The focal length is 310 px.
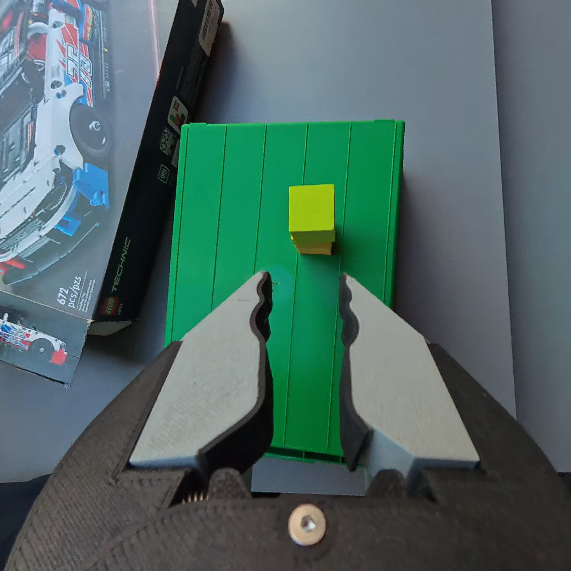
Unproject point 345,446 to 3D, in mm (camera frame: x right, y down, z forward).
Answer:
(15, 40, 74)

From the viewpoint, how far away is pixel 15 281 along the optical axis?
348 millimetres

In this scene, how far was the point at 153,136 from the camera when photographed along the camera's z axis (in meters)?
0.343

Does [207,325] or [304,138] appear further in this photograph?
[304,138]

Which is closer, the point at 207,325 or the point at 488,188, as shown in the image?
the point at 207,325

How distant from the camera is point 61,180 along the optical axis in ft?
1.146

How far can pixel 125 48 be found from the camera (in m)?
0.346

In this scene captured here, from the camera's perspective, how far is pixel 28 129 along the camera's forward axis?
365mm

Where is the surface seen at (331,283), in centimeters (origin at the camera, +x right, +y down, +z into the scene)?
(3.7, 0.0, 24.5)

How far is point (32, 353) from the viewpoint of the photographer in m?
0.332

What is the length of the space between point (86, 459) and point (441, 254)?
1.119 ft

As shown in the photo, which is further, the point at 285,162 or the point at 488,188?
the point at 488,188

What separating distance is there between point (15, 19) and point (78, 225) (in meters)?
0.237

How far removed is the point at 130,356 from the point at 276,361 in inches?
9.14

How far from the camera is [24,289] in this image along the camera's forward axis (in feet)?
1.132

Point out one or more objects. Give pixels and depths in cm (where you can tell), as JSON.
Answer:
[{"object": "upturned green bin", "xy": [240, 218], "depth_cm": 26.7}, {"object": "yellow block", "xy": [315, 249]}, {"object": "lime cube", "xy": [312, 208], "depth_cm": 17.8}, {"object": "black toy box", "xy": [54, 138], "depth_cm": 35.6}]

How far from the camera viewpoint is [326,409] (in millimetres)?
236

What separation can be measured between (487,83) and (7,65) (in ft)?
1.671
